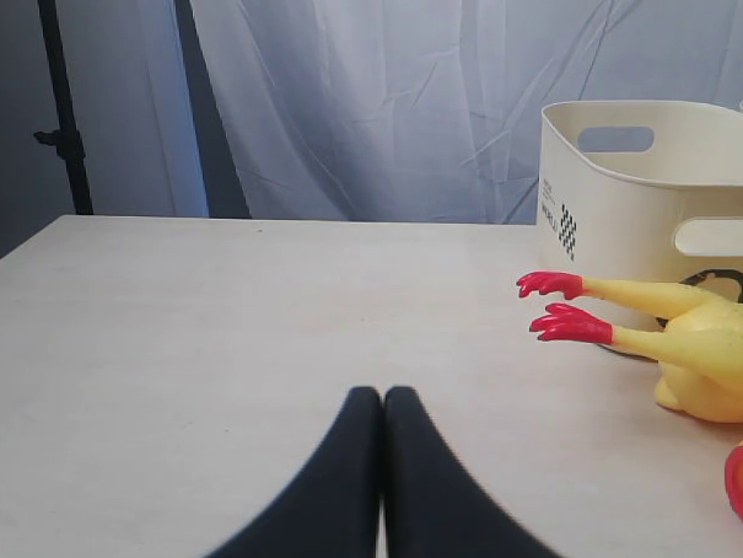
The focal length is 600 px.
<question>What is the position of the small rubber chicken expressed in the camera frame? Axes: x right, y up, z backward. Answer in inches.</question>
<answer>(7.6, -1.9, -13.9)</answer>
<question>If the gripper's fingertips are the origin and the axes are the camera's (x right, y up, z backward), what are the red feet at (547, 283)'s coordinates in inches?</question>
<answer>(4.2, 0.9, -10.7)</answer>
